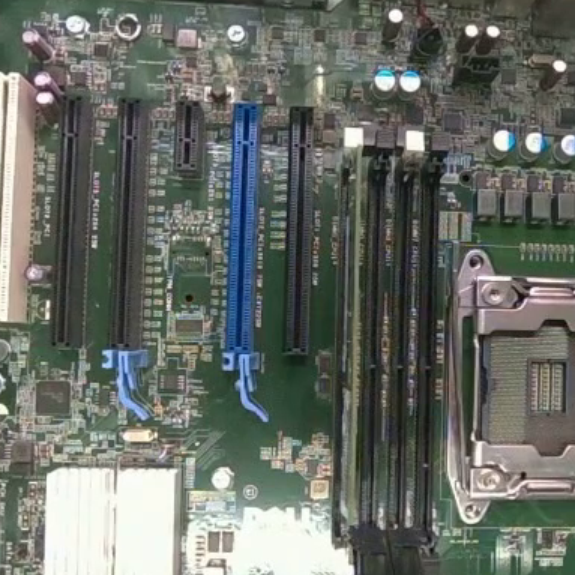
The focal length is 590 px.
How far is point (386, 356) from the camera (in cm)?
22.3
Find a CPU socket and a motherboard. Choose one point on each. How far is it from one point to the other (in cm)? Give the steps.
CPU socket: pixel (547, 401), depth ≈ 22.7 cm
Motherboard: pixel (293, 278), depth ≈ 22.1 cm
Difference in the image plane ≈ 10.7 cm
Depth difference = 22.7 − 22.1 = 0.6 cm
Total distance = √(difference in the image plane² + depth difference²) = √(10.7² + 0.6²) = 10.7 cm
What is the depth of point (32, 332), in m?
0.215
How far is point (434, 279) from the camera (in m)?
0.224
